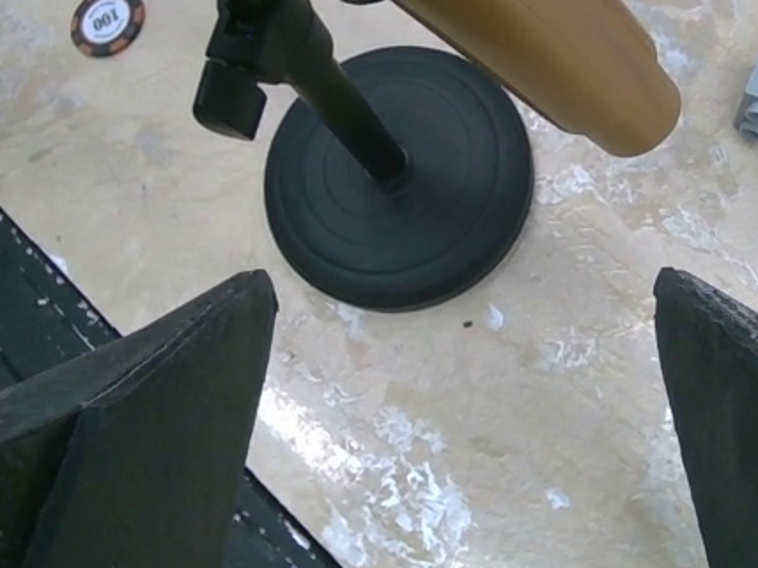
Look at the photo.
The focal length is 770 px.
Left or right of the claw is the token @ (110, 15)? Should be left.
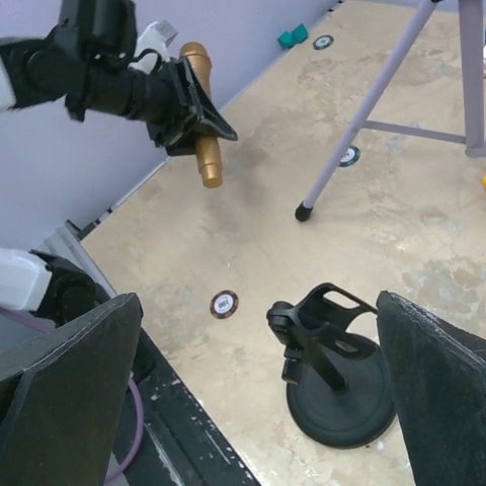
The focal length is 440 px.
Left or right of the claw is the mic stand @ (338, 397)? Should be right.
